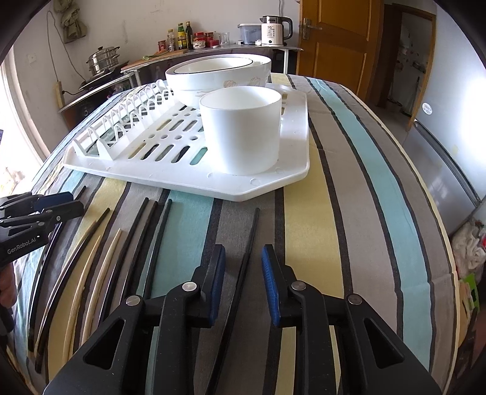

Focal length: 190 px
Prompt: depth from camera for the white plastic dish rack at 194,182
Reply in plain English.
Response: Roughly 15 centimetres.

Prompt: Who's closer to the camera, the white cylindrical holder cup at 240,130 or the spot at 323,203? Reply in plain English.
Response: the white cylindrical holder cup at 240,130

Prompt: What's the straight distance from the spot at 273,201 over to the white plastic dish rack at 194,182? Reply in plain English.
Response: Looks like 7 centimetres.

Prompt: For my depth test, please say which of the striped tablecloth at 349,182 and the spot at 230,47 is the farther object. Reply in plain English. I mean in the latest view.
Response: the spot at 230,47

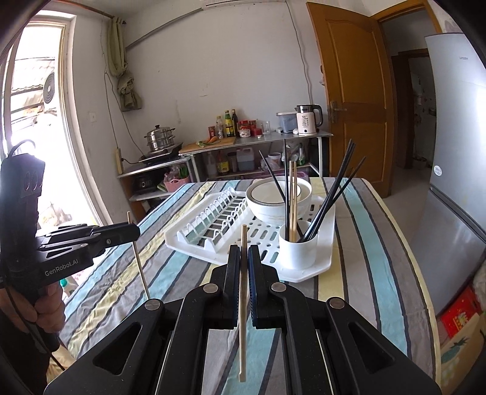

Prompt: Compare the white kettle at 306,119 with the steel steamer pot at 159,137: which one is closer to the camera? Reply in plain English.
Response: The white kettle.

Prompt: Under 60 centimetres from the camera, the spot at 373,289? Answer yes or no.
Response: Yes

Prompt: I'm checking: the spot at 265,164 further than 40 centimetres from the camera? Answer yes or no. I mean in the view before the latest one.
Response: No

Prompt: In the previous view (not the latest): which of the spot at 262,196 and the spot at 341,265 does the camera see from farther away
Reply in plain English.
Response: The spot at 262,196 is further.

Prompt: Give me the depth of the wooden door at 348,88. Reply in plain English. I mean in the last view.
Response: I'd estimate 113 centimetres.

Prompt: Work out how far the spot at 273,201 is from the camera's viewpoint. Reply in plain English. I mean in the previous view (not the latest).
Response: It's roughly 16 centimetres from the lens.

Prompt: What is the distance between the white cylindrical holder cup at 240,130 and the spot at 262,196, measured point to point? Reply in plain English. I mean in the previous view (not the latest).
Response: ~6 centimetres

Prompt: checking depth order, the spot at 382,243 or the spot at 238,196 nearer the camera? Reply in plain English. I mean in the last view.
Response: It looks like the spot at 382,243 is nearer.

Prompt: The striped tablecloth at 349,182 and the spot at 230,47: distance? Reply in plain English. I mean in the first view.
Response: approx 125 centimetres

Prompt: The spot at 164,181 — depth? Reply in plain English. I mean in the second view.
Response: Around 148 centimetres.

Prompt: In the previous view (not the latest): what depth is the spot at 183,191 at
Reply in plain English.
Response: Estimated at 15 centimetres.

